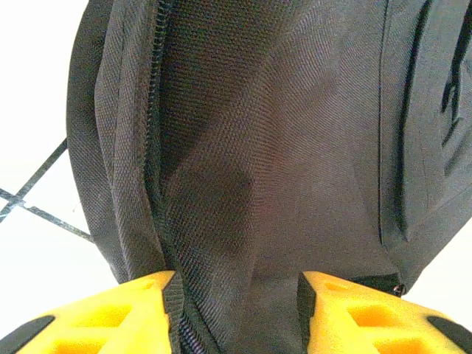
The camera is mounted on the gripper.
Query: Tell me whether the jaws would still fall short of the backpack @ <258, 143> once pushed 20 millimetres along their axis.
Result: yes
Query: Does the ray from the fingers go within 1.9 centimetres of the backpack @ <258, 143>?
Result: no
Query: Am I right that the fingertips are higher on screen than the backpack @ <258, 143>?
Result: no
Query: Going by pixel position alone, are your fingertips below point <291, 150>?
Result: yes
